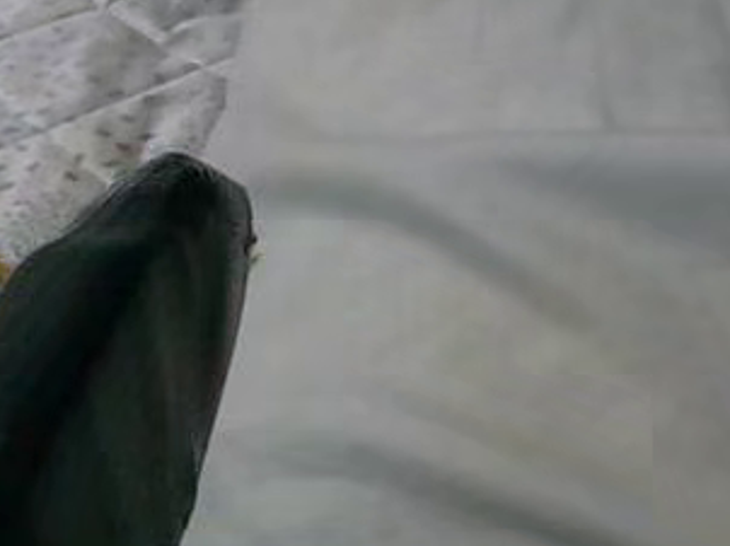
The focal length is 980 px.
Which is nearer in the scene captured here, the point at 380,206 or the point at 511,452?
the point at 511,452

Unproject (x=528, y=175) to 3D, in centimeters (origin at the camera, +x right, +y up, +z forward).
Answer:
(3.7, 2.2, 22.2)

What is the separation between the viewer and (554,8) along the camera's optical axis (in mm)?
268

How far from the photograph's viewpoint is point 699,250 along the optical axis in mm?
197

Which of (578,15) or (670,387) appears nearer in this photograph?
(670,387)

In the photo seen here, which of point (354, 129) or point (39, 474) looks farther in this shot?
point (354, 129)

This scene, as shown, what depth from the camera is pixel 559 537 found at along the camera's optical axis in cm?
19.2

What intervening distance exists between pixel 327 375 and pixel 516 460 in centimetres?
5.0

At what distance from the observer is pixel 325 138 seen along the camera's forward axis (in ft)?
0.92

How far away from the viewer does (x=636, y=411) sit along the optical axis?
0.634ft

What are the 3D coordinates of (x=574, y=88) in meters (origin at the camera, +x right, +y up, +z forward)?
(0.052, 0.046, 0.241)

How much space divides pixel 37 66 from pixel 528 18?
1.218ft

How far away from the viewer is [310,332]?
23.9cm

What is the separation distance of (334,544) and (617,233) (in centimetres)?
8.7

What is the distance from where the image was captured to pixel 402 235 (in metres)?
0.24

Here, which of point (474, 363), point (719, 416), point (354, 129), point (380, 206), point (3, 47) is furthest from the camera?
point (3, 47)

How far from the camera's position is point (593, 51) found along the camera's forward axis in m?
0.25

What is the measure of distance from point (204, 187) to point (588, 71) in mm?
171

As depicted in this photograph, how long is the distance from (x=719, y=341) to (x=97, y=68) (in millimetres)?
447

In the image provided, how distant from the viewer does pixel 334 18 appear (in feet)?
1.08

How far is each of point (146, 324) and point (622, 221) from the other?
0.15 meters

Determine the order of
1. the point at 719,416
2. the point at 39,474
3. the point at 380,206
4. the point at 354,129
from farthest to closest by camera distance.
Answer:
the point at 354,129 > the point at 380,206 > the point at 719,416 > the point at 39,474

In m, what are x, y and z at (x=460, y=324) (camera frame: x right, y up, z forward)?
(0.021, -0.011, 0.216)
